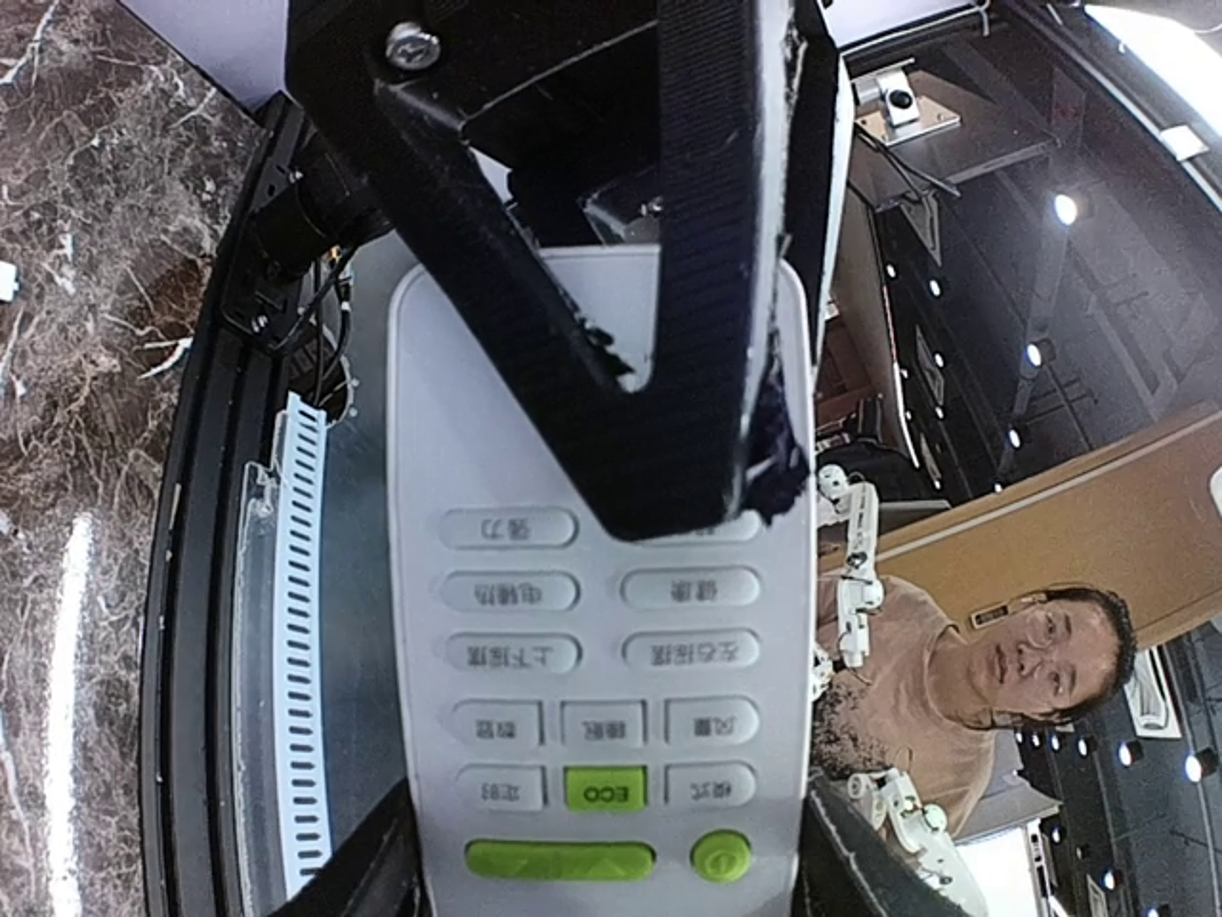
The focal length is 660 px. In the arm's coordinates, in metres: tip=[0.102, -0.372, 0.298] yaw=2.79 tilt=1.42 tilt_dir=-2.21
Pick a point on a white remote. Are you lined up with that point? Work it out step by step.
White remote: pixel (604, 692)
Spot straight below the gripper: (40, 819)
Gap right in the picture ≈ -0.025 m (measured in the arm's xy plane; from this camera angle, the point appears right of the landing spot)
Gap up in the picture ≈ 0.007 m
Picture right, in the arm's axes = (cos(yaw), sin(yaw)) = (cos(2.79), sin(2.79)) = (-0.939, 0.344)
Picture up, in the arm's axes = (-sin(yaw), cos(yaw)) = (-0.344, -0.939)
Move = gap right × picture right + gap up × picture up = -0.025 × (-0.939, 0.344) + 0.007 × (-0.344, -0.939) = (0.021, -0.015) m
Goal = tip + move = (0.102, -0.372) + (0.021, -0.015) = (0.123, -0.387) m
Length of the move = √(0.021² + (-0.015)²) = 0.026 m
Lined up (within 0.02 m)? 0.026 ≥ 0.02, so no
